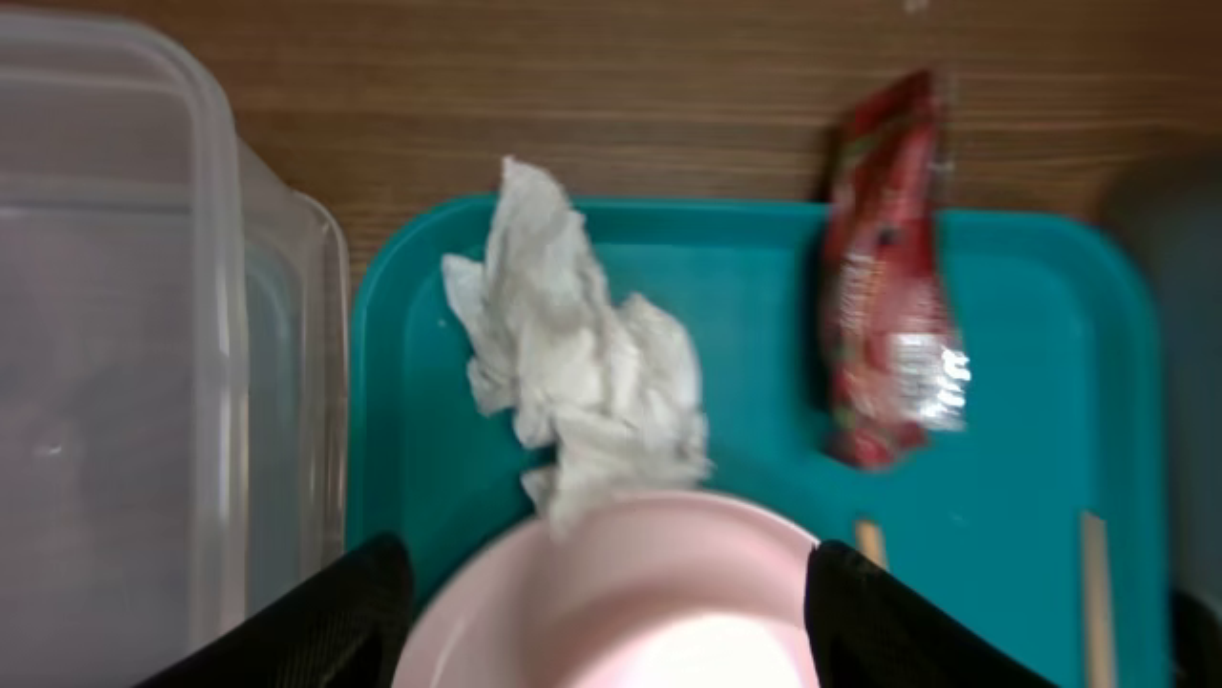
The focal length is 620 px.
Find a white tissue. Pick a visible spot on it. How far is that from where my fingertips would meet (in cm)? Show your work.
Where the fingertips would meet: pixel (607, 566), depth ~ 9.5 cm
White tissue: pixel (583, 362), depth ~ 20.5 cm
Forward = object depth - fingertip depth = 20.5 - 9.5 = 11.0 cm
Right of the fingertips ~ -0.9 cm
Down from the fingertips ~ -2.9 cm
Total distance = sqrt(forward**2 + right**2 + down**2) = sqrt(11.0**2 + (-0.9)**2 + (-2.9)**2) = 11.4 cm
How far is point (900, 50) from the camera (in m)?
0.26
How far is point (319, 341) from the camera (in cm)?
21.0
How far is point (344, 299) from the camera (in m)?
0.22
